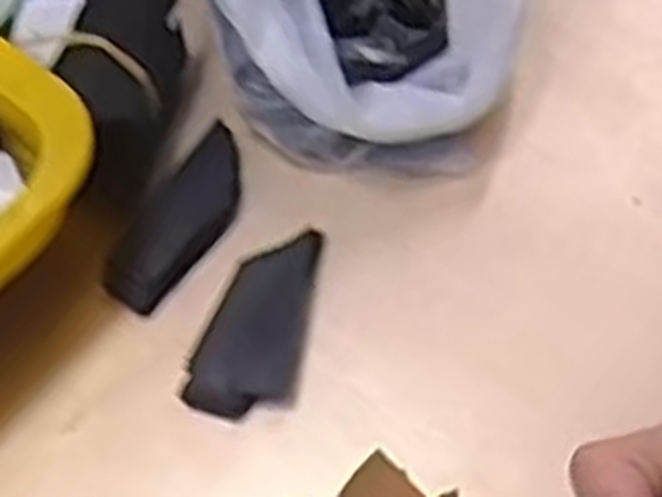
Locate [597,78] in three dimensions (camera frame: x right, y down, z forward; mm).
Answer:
(109, -69, 513)

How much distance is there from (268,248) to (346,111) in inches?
2.35

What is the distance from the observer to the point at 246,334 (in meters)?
0.468

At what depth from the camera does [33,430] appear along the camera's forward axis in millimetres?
471

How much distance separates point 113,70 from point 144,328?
9.9cm

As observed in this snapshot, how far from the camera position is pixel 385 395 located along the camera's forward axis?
46.0 centimetres

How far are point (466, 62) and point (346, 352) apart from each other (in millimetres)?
124

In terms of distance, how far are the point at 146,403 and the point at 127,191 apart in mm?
84

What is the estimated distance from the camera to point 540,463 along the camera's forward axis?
0.445 m

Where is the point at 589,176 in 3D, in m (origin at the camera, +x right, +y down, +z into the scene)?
(0.101, -0.028, 0.491)

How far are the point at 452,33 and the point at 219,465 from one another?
19.0 cm

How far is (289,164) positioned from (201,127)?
39mm

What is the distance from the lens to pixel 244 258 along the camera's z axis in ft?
1.589

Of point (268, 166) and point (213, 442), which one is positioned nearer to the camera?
point (213, 442)

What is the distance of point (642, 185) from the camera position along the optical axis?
484mm

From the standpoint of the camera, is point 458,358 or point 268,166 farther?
point 268,166

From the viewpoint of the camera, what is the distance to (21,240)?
0.445m

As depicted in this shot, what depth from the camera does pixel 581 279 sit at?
1.537ft

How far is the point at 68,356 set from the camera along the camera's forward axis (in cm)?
48.2

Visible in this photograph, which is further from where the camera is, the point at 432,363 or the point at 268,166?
the point at 268,166

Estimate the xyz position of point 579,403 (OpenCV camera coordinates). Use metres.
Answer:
(0.089, 0.056, 0.449)
